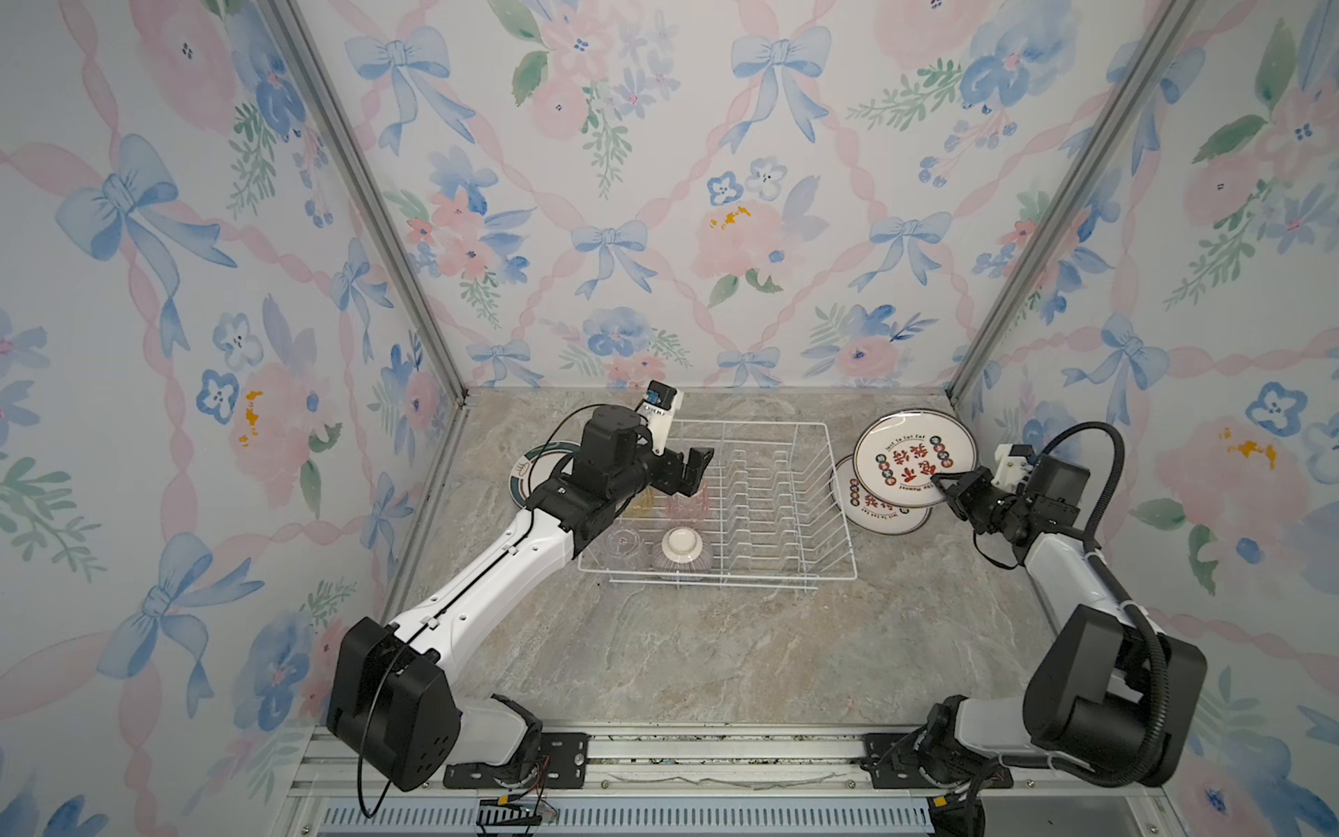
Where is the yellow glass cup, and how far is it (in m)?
(642, 506), 0.978 m
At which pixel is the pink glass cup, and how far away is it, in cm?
(695, 507), 93.9 cm
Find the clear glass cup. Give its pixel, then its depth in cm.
(623, 542), 86.1 cm
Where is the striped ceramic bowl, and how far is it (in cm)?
(682, 545), 89.3 cm
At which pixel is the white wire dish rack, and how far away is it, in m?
(768, 510), 1.025 m
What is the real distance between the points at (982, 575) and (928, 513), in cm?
13.8
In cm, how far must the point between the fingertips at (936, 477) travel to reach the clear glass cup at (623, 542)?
53.9
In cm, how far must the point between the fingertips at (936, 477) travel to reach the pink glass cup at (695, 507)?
41.3
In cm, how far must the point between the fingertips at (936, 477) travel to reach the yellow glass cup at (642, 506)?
51.6
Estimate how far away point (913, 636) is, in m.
0.877
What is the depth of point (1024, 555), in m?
0.638
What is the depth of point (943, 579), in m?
0.940
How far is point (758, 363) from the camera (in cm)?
120.9
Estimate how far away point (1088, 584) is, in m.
0.514
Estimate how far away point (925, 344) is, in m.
1.166
